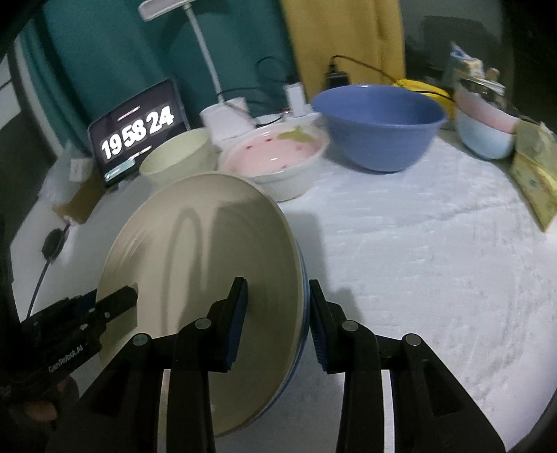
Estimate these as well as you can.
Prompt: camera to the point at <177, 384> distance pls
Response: 1.8 inches

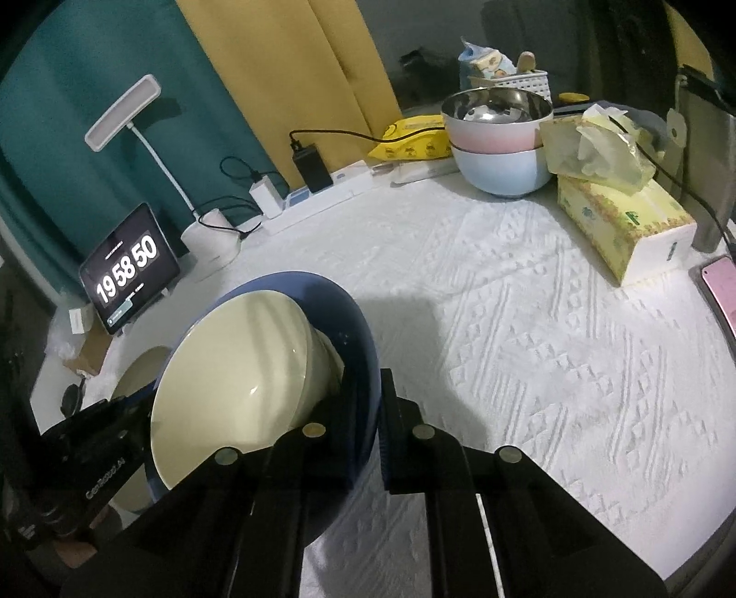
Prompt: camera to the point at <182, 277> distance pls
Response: 18.3 inches

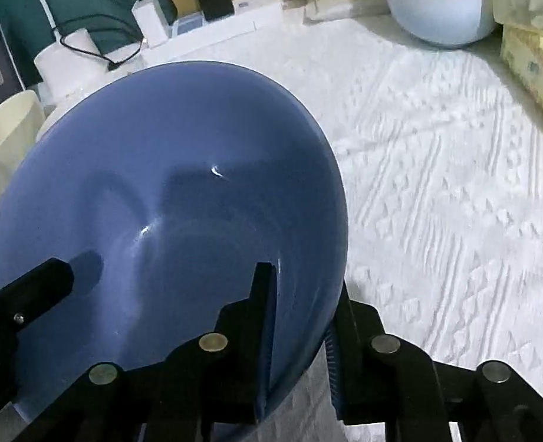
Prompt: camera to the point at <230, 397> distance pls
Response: 2.8 inches

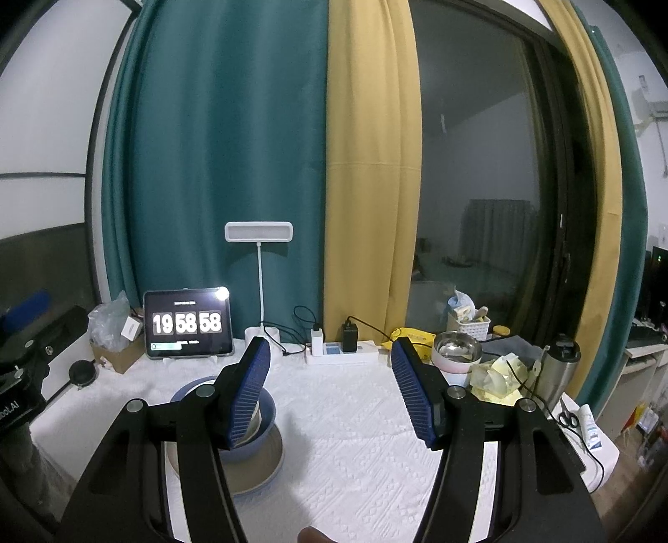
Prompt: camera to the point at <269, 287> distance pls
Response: 25.6 inches

